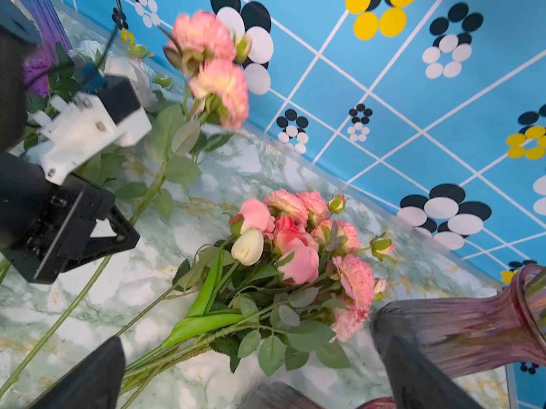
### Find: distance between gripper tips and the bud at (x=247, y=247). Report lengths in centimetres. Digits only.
24.2

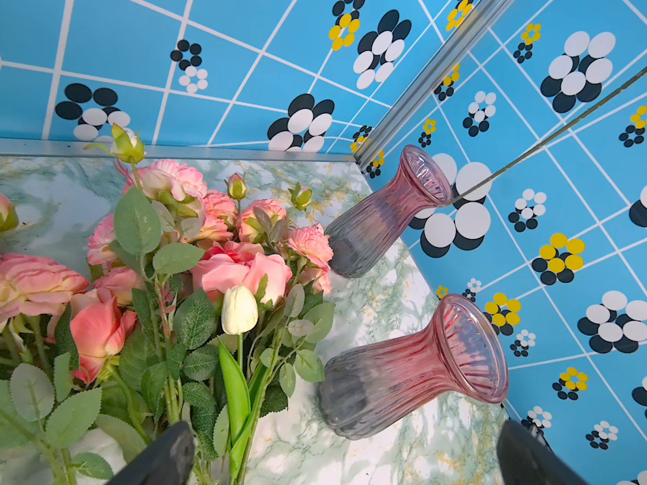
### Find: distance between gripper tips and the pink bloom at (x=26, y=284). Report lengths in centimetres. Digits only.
28.2

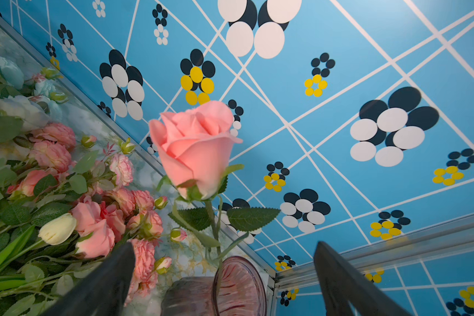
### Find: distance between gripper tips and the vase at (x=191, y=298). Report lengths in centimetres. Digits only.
30.0

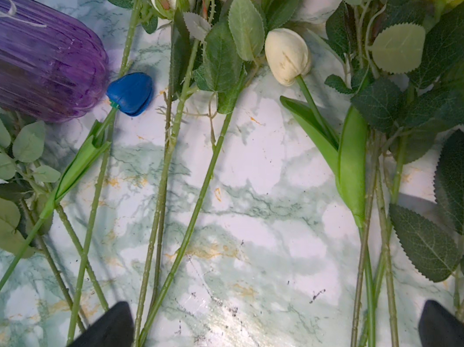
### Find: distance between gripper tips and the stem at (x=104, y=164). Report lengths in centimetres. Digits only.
26.7

